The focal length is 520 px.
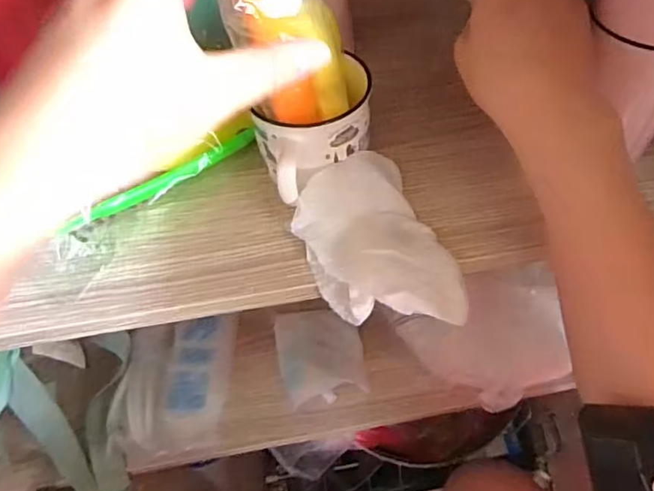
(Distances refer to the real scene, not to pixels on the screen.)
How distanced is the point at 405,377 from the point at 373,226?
0.26m

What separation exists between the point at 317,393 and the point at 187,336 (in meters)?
0.14

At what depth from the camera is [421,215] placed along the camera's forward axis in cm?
31.3

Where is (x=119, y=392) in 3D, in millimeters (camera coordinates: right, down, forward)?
(-184, 129, 501)

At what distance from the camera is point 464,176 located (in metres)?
0.33

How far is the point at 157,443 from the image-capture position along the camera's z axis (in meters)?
0.49

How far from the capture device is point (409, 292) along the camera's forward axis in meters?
0.27

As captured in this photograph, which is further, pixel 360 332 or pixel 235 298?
pixel 360 332

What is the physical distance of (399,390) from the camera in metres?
0.51

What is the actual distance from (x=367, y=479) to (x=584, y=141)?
55.1 centimetres

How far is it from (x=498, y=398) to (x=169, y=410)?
0.29m

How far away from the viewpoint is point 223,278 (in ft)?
0.99

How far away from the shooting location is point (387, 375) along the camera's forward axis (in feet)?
1.69

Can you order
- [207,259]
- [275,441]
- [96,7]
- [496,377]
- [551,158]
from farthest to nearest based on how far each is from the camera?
[275,441], [496,377], [207,259], [551,158], [96,7]

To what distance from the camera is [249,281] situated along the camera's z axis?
299mm

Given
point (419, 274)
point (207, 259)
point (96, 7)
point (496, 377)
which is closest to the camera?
point (96, 7)

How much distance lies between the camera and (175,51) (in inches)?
7.05

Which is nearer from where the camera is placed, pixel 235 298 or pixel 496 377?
pixel 235 298

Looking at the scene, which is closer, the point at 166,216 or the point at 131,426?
the point at 166,216

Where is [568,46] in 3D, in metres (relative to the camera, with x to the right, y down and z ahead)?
(0.111, -0.091, 0.222)

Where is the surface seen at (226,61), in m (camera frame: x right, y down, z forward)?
(-0.036, -0.067, 0.186)

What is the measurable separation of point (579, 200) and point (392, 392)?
33.2 centimetres

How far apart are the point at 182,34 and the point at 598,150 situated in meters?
0.18
